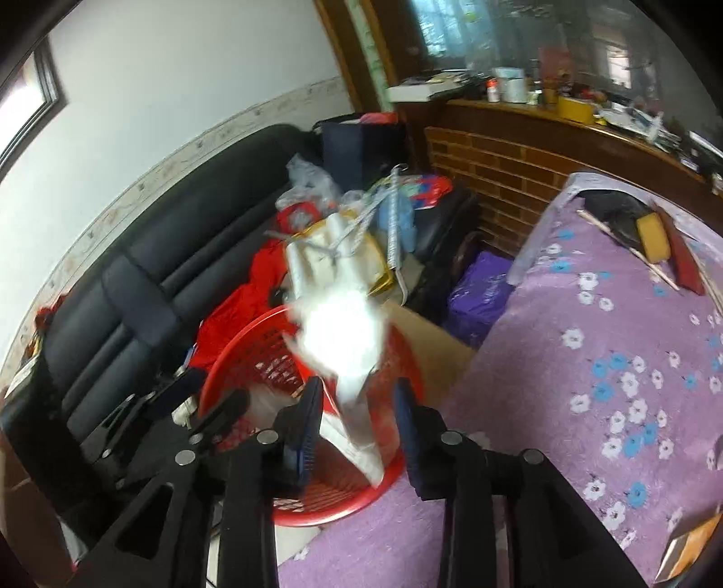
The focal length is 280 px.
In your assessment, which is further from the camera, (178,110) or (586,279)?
(178,110)

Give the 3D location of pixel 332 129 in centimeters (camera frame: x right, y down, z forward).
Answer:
(-8.5, -64.2, 81.9)

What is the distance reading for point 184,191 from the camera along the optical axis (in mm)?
802

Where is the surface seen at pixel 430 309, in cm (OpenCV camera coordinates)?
(22.5, -0.9, 82.1)

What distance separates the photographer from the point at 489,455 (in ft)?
0.23

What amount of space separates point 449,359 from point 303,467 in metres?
0.35

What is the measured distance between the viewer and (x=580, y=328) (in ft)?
0.67

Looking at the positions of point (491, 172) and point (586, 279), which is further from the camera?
point (491, 172)

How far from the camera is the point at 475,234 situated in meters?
0.91

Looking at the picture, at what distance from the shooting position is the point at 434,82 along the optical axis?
64.5 cm

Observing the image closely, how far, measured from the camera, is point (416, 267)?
0.76m

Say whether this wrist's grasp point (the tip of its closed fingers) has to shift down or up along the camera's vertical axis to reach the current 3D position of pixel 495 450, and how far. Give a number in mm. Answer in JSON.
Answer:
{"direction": "down", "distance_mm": 66}

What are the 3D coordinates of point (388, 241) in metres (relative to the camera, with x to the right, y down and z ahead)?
(0.089, -0.198, 0.755)

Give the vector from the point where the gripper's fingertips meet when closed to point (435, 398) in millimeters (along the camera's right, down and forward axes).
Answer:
(107, 80, 226)

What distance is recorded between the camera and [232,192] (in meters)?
0.87

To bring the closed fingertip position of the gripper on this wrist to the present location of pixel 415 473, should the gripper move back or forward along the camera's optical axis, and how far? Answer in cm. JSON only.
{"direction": "back", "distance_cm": 5.8}

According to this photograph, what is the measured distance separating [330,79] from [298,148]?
23.21 inches

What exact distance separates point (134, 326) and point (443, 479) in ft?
3.49

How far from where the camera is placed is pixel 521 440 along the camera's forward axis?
168 millimetres

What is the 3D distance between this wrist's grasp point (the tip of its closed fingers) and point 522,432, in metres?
0.14

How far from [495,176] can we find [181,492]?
97.0 cm

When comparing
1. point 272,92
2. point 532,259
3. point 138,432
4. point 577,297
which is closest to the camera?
point 138,432

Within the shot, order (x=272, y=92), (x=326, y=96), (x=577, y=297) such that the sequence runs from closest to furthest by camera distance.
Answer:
1. (x=577, y=297)
2. (x=272, y=92)
3. (x=326, y=96)

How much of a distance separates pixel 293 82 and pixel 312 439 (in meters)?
1.46

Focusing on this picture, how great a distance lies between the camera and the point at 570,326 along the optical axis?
0.683ft

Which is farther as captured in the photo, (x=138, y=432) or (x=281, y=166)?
(x=281, y=166)

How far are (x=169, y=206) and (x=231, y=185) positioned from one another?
246mm
